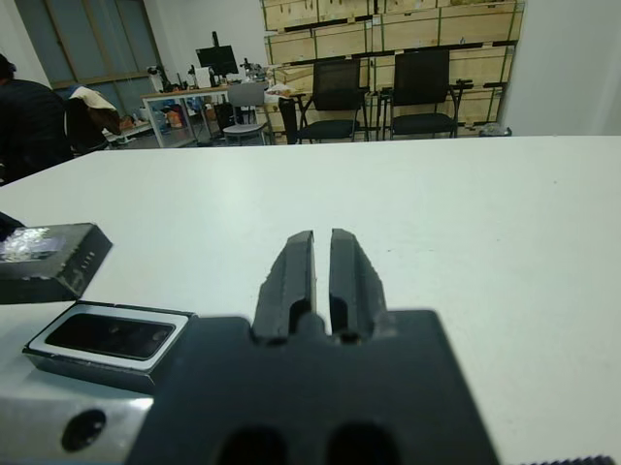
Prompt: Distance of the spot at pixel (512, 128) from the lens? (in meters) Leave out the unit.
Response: 2.148

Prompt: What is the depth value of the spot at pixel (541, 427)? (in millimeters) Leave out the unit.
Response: 139

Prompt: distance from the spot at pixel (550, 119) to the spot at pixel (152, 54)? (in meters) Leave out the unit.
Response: 5.439

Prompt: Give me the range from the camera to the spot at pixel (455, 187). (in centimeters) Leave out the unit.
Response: 37.4

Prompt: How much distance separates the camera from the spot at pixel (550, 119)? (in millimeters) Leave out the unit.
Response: 2021

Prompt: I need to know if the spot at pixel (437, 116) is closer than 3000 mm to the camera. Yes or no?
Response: yes

